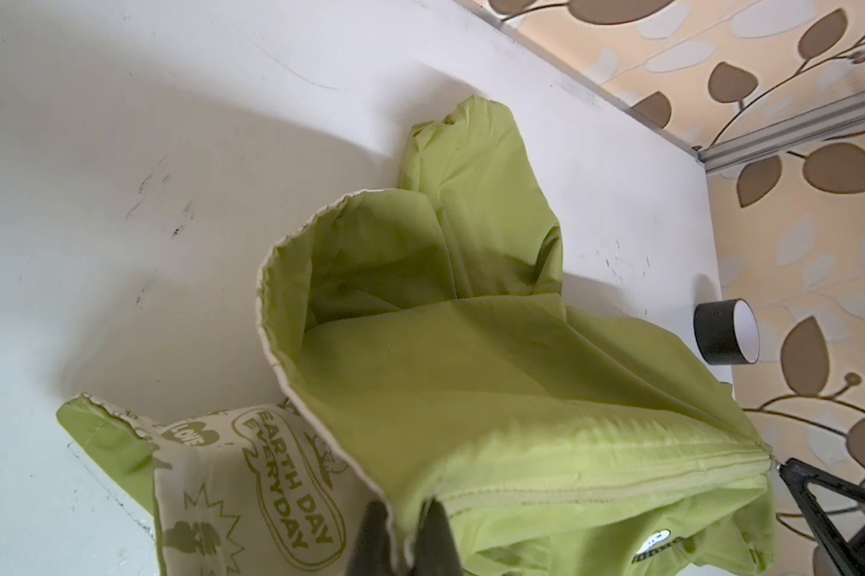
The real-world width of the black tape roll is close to 3.6 in.
